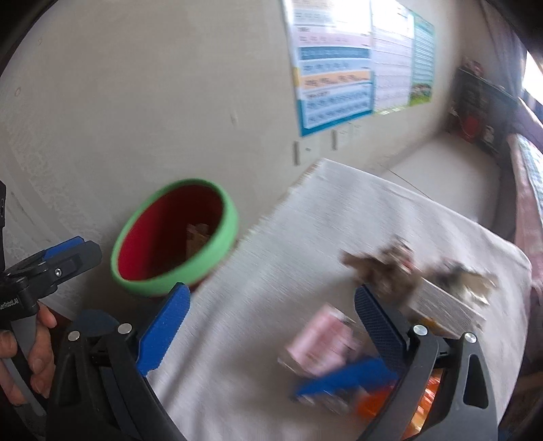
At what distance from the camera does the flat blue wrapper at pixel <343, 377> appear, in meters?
About 0.139 m.
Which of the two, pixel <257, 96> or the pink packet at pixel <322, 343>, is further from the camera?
Pixel <257, 96>.
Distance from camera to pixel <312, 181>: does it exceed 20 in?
Nope.
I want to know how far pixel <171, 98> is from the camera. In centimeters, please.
About 33.6 cm.
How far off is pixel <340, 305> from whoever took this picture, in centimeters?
About 22.5 cm.
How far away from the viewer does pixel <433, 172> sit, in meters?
About 1.002 m.
